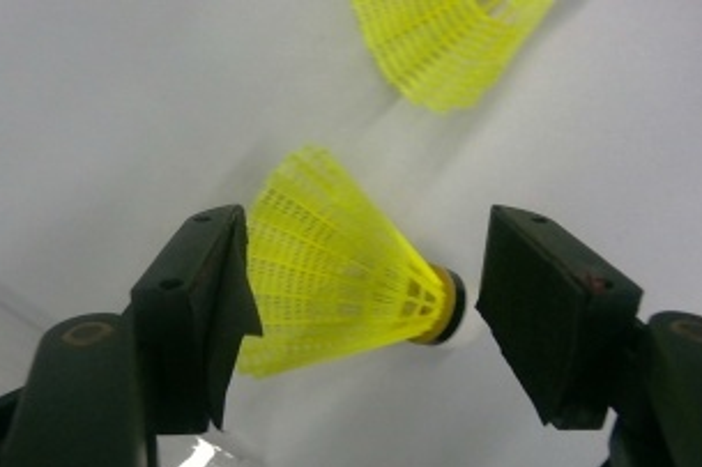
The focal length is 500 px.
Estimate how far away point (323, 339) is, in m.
0.154
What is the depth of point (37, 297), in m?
0.156
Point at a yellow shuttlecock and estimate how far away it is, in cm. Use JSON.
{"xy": [353, 293], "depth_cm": 15.5}
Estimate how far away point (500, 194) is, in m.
0.178
